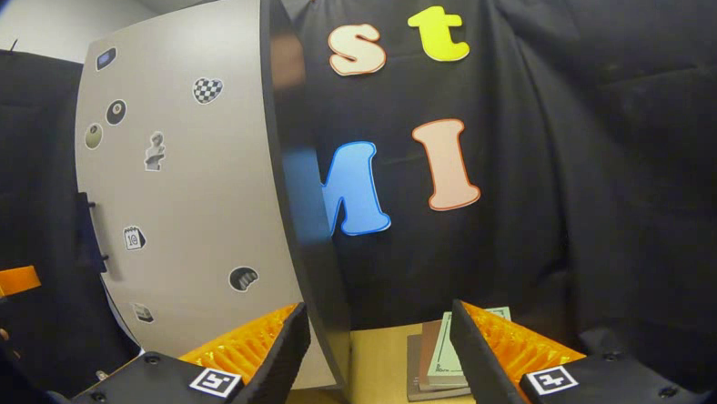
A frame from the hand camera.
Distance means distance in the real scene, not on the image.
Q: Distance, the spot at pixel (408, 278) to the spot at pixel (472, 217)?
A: 0.281 m
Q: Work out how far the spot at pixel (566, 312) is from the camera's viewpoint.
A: 0.646 m
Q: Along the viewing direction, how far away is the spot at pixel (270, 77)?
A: 0.379 m
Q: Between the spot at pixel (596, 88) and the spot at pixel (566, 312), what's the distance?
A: 0.720 m
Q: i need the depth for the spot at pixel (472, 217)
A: 0.819 m
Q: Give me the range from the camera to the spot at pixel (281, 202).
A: 0.401 m
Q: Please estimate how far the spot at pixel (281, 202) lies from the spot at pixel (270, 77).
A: 0.209 m
